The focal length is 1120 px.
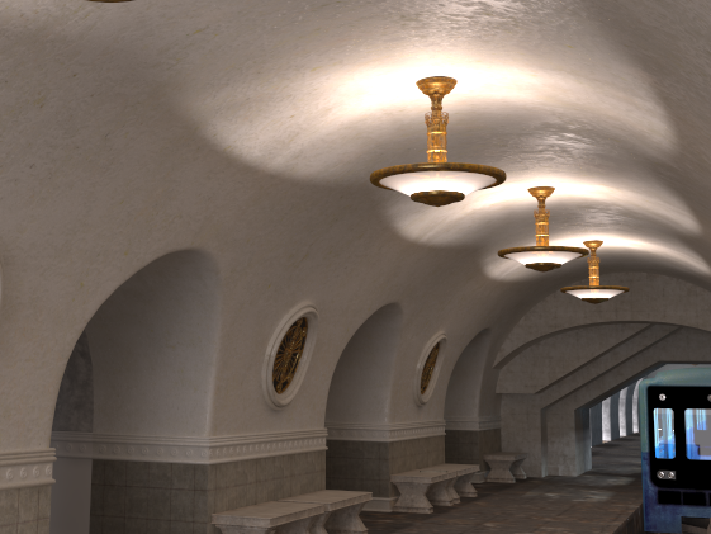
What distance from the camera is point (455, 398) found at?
22321 mm

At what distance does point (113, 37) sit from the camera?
6.35 m

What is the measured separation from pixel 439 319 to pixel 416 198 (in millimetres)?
9240

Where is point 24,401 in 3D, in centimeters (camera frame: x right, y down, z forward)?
(-235, 96, 791)

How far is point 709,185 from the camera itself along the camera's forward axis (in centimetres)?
937

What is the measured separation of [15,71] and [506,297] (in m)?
14.8

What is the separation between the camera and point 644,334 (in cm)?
2351

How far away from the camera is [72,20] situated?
19.7ft

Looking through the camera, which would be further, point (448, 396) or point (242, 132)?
point (448, 396)

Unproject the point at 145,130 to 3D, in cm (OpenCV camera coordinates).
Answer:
(-143, -93, 754)

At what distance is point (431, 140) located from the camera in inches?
332

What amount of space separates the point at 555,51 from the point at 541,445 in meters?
17.7

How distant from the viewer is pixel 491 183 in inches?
333

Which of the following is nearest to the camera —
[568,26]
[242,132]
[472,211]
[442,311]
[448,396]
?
[568,26]

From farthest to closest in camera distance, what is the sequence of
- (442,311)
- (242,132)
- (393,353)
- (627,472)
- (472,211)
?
(627,472) → (442,311) → (393,353) → (472,211) → (242,132)

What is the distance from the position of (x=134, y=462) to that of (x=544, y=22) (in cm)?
644

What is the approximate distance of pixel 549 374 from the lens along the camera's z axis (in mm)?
23255

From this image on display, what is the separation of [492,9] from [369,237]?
6049mm

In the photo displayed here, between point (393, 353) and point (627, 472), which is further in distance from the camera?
point (627, 472)

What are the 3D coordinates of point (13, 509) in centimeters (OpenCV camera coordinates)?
(-239, 169, 780)

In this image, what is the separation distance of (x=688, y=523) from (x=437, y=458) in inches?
156

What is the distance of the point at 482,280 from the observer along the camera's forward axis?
703 inches

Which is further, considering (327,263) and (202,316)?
(327,263)
